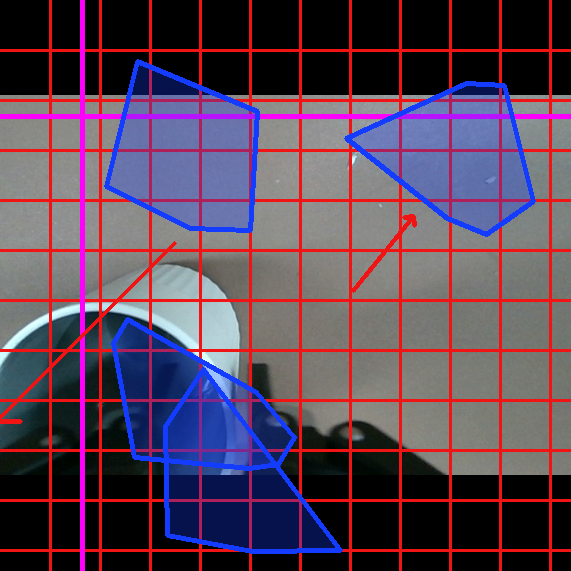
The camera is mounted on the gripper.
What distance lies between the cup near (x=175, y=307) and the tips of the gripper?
3.7 cm.
